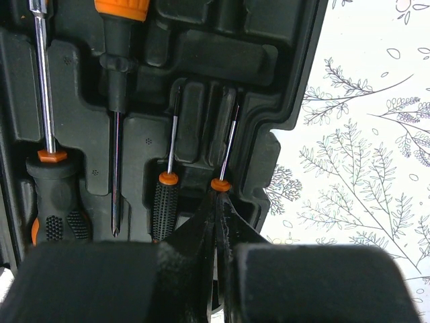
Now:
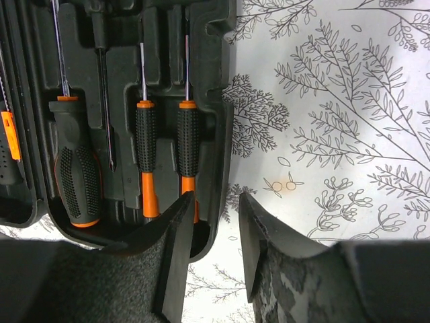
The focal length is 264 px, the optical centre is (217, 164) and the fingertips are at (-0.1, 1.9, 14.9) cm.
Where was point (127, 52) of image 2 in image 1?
[156, 123]
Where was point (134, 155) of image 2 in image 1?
[147, 225]
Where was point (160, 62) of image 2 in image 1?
[198, 142]
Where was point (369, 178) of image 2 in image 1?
[349, 239]
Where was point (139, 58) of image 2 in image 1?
[169, 132]
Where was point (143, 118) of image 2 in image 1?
[167, 195]
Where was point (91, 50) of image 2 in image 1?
[100, 110]
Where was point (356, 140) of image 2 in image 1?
[348, 213]
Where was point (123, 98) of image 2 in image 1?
[142, 171]
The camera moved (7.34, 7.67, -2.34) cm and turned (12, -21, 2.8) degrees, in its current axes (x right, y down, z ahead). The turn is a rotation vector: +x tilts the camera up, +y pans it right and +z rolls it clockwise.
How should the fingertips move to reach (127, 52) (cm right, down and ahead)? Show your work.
In image 1: (156, 123)
Lens distortion: small
With the camera's turn undone = (156, 123) rotated by (-12, 21, -2.8) degrees = (254, 180)
Parallax in y = 180 − 52 = 128 px
Pixels from centre = 180 − 164 = 16 px
Depth = (focal length × move down − pixels from centre × move ahead) ÷ parallax = (264 × 7.67 − 16 × (-2.34)) ÷ 128 = (2024.88 − (-37.44)) ÷ 128 = 2062.32 ÷ 128 = 16.1 cm
Right of the camera = (x − centre x) × depth ÷ focal length = (127 − 217) × 16.1 ÷ 264 = -5.5 cm
Down from the camera = (y − centre y) × depth ÷ focal length = (52 − 164) × 16.1 ÷ 264 = -6.8 cm
From the fingertips = (right, down, depth) − fingertips = (-5.5, -6.8, 16.1) − (-0.1, 1.9, 14.9) = (-5.4, -8.7, 1.2) cm
Between the fingers? no
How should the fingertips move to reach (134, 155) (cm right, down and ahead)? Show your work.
In image 1: (147, 225)
Lens distortion: small
With the camera's turn undone = (147, 225) rotated by (-12, 21, -2.8) degrees = (249, 286)
Parallax in y = 286 − 155 = 131 px
Pixels from centre = 286 − 164 = 122 px
Depth = (focal length × move down − pixels from centre × move ahead) ÷ parallax = (264 × 7.67 − 122 × (-2.34)) ÷ 131 = (2024.88 − (-285.48)) ÷ 131 = 2310.36 ÷ 131 = 17.6 cm
Right of the camera = (x − centre x) × depth ÷ focal length = (134 − 217) × 17.6 ÷ 264 = -5.5 cm
Down from the camera = (y − centre y) × depth ÷ focal length = (155 − 164) × 17.6 ÷ 264 = -0.6 cm
From the fingertips = (right, down, depth) − fingertips = (-5.5, -0.6, 17.6) − (-0.1, 1.9, 14.9) = (-5.4, -2.5, 2.7) cm
Between the fingers? no
